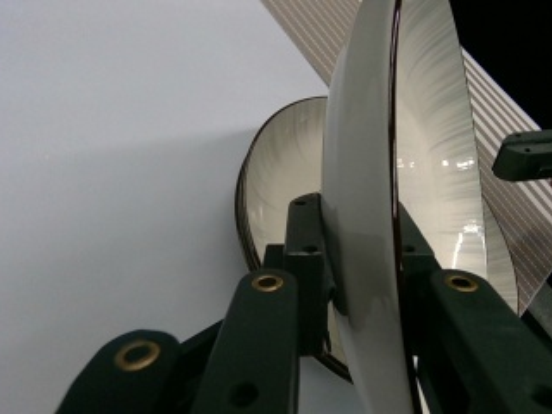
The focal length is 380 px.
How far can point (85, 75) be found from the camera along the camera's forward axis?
22.5 centimetres

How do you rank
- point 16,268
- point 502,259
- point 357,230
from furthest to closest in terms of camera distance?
point 502,259
point 16,268
point 357,230

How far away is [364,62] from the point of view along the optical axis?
72 millimetres

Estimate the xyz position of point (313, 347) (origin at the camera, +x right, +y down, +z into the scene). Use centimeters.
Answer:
(0.8, 3.0, 7.9)

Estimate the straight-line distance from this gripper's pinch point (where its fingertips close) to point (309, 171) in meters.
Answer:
0.127

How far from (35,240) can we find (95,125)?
73 mm

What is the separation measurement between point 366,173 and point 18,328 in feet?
0.491

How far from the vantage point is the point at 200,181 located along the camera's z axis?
0.716 feet

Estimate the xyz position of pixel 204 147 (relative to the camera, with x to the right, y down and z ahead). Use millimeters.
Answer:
(-43, -36, 232)

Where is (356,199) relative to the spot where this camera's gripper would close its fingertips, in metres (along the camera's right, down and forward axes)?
(-0.003, -0.009, -0.040)

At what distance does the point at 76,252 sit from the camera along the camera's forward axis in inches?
6.80

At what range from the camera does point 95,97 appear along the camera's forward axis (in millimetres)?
220

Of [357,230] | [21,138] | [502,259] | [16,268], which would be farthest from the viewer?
[502,259]

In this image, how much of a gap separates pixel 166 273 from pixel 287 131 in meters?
0.102

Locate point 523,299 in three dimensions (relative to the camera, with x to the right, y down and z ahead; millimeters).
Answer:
(192, 72, 274)

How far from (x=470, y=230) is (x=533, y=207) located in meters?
0.212

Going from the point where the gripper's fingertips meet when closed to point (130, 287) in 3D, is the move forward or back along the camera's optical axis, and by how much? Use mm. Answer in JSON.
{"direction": "forward", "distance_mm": 61}

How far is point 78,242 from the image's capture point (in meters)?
0.175

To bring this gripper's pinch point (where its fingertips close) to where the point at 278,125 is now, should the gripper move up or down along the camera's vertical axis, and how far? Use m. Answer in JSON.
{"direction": "up", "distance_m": 0.054}

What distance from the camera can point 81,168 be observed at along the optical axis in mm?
195

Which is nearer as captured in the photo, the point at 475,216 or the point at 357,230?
the point at 357,230

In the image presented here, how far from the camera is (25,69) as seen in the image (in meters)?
0.212

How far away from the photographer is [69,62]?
22.6cm

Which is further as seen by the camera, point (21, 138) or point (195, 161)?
point (195, 161)

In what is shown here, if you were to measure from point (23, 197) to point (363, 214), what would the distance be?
0.167 m

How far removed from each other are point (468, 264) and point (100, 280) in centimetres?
18.5

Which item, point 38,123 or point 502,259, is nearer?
point 38,123
